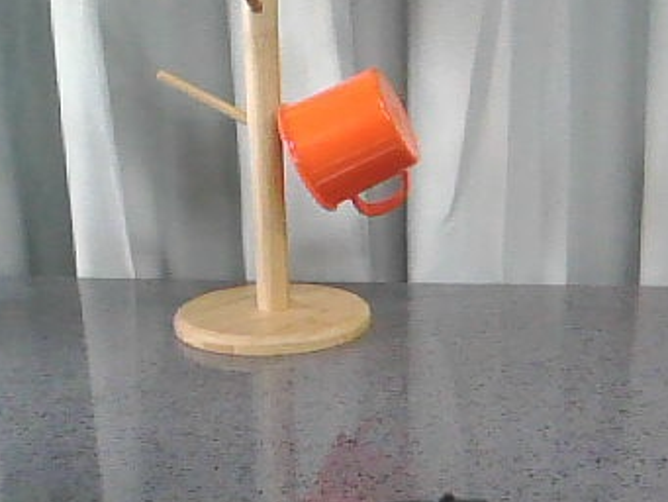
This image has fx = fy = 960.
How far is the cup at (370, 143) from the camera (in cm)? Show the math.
Actual size ≈ 7.9 cm
Edges: (301, 174), (410, 126)
Size in the image = √((410 − 301)² + (174 − 126)²) = 119 px
Distance from the camera = focal length × actual size ÷ size in the image = 960 × 7.9 ÷ 119 = 63.7 cm
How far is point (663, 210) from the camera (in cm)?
74.8
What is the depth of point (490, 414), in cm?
51.8
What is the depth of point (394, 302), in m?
0.718
